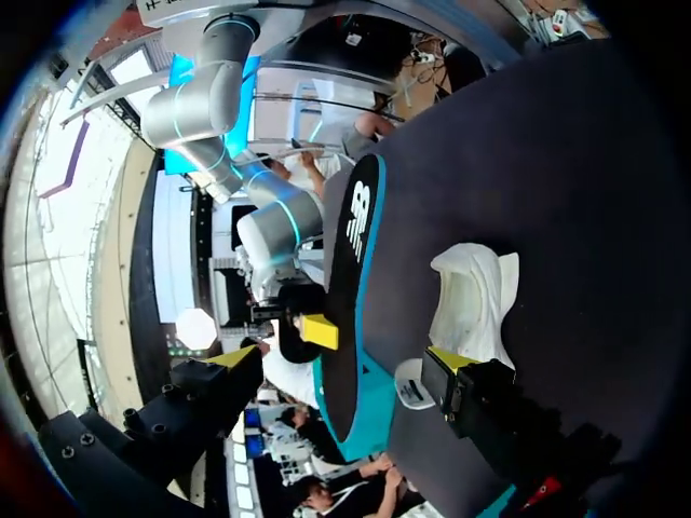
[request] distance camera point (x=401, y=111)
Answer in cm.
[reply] about 156.8 centimeters
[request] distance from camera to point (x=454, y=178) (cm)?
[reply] about 34.9 centimeters
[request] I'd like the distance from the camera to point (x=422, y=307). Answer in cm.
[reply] about 45.1 centimeters
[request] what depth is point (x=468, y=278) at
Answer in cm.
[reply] about 26.7 centimeters
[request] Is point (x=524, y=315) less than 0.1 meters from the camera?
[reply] no
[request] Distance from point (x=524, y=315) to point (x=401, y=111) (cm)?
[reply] about 191.3 centimeters
